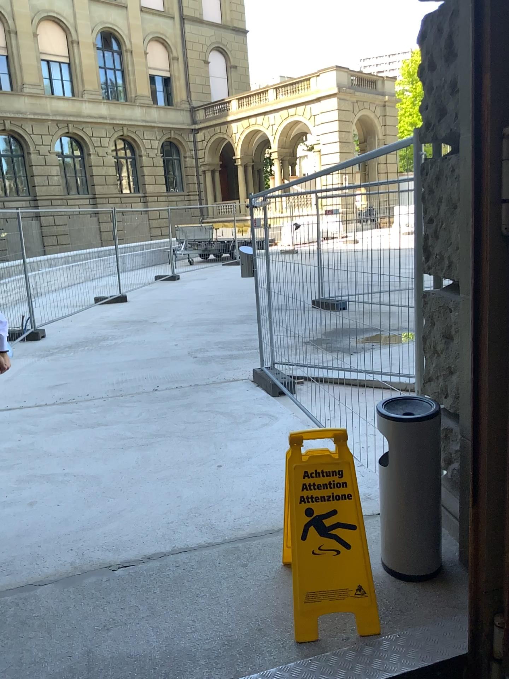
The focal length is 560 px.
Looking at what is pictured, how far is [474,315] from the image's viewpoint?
1422 millimetres

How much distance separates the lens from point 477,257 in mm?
1400

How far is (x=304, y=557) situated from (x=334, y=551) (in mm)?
101

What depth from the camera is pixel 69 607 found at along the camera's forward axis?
2.02 m

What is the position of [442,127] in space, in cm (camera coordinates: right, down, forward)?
(63, -68, 187)

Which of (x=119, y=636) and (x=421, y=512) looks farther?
(x=421, y=512)

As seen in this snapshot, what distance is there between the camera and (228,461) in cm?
337

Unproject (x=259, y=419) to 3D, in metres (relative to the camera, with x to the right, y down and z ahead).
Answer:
(0.05, 0.66, 4.28)

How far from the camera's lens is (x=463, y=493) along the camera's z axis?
1.59 meters

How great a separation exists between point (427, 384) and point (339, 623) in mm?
1065

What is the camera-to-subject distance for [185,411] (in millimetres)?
4754

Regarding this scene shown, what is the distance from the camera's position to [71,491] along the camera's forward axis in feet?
10.2

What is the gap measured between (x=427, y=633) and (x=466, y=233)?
1246 millimetres

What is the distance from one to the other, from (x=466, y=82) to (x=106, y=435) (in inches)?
140

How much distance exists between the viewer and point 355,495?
6.17 ft

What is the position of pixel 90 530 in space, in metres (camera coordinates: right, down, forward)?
(-0.75, 0.91, 2.59)

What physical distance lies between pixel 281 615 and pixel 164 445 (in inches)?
80.9

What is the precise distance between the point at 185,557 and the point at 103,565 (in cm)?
33

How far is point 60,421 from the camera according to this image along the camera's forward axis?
474 centimetres
